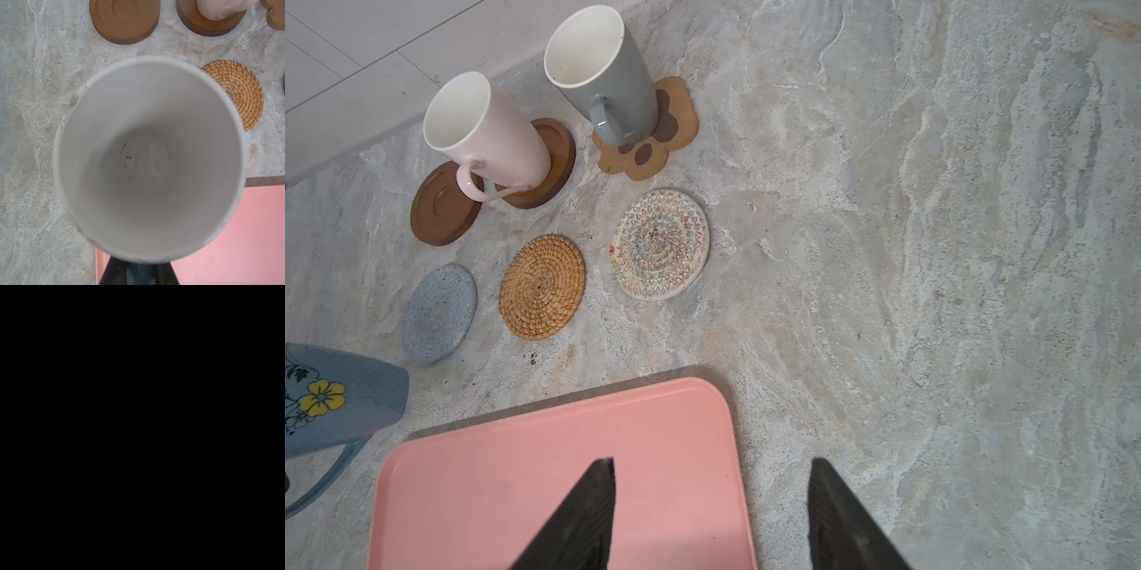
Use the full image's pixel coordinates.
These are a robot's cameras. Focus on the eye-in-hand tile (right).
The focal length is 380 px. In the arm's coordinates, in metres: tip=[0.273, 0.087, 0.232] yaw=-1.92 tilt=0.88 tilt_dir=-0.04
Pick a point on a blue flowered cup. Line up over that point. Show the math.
Blue flowered cup: pixel (299, 406)
Spot straight below the gripper: (796, 437)
Offset right in the image ≈ -0.329 m
Offset up in the image ≈ 0.024 m
Image right, in the arm's axes = (cos(yaw), sin(yaw)) = (cos(-1.92), sin(-1.92)) = (-0.342, -0.940)
Image up, in the arm's axes = (-sin(yaw), cos(yaw)) = (0.940, -0.342)
Move = offset right × image right + offset up × image up = -0.329 × (-0.342, -0.940) + 0.024 × (0.940, -0.342) = (0.135, 0.301) m
Target = tip + move = (0.273, 0.087) + (0.135, 0.301) = (0.408, 0.388) m
Length of the move = √(0.135² + 0.301²) = 0.330 m
Already lined up (within 0.02 m)? 0.330 ≥ 0.02, so no
